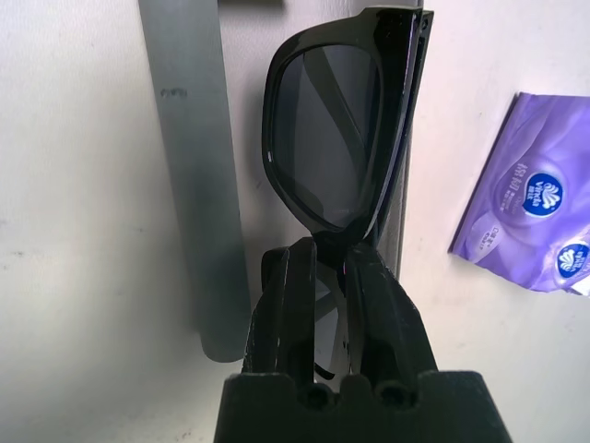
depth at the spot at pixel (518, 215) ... 22.6 centimetres.
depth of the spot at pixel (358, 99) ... 10.4 centimetres.
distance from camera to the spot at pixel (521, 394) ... 45.4 centimetres.
